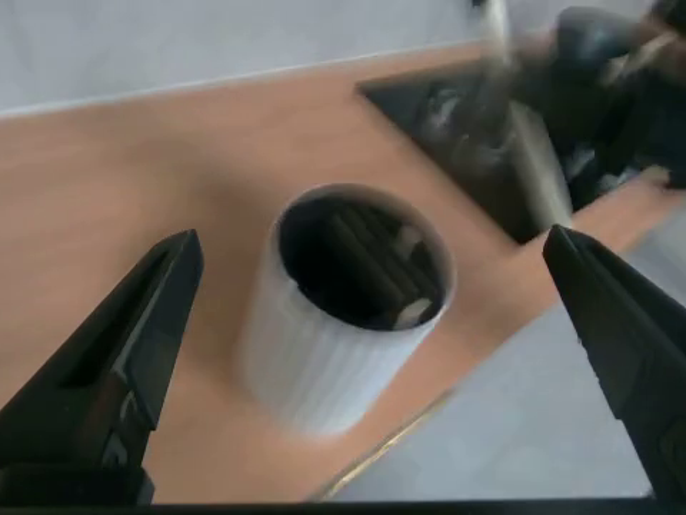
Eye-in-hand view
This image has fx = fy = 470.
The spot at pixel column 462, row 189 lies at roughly 0.813 m from the camera.
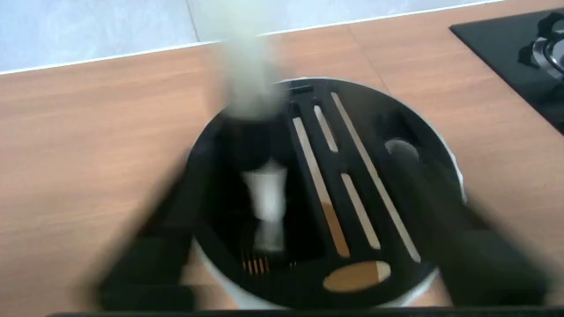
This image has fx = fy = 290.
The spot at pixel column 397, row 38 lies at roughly 0.574 m from the camera.
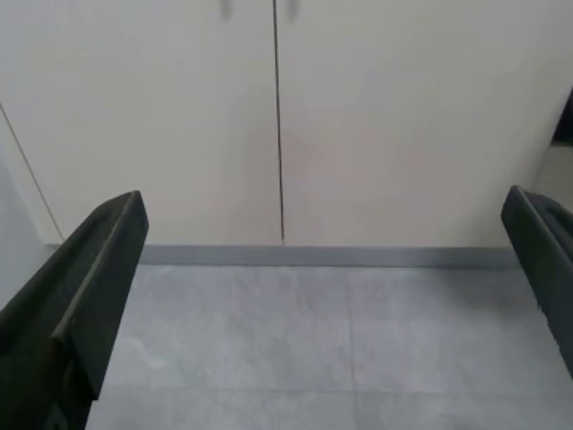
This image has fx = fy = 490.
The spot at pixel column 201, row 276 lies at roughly 1.010 m from the camera.
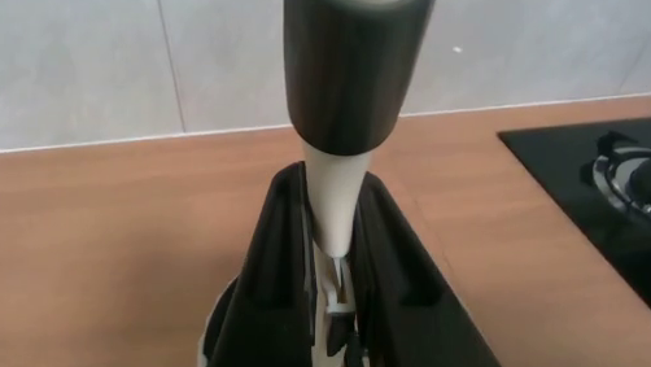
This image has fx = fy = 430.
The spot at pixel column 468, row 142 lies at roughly 0.744 m from the camera.
